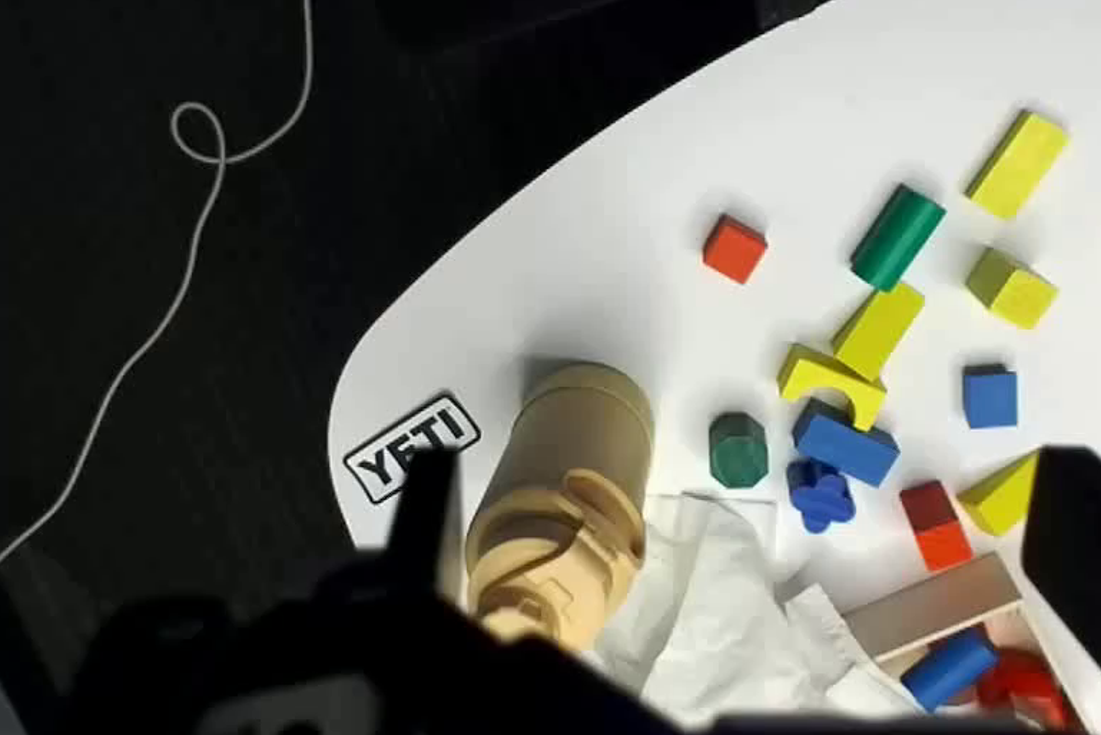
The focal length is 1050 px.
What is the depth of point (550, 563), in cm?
48.4
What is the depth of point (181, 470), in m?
1.660
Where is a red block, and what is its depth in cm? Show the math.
Position in the image: (945, 552)
Opposite edges: (919, 485), (951, 567)
Apparent size = sqrt((951 - 919)^2 + (567 - 485)^2) = 88 px
Actual size: about 5.5 cm
Distance = focal length * actual size / apparent size = 1050 * 5.5 / 88 = 65.6 cm
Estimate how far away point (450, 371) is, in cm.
71.5
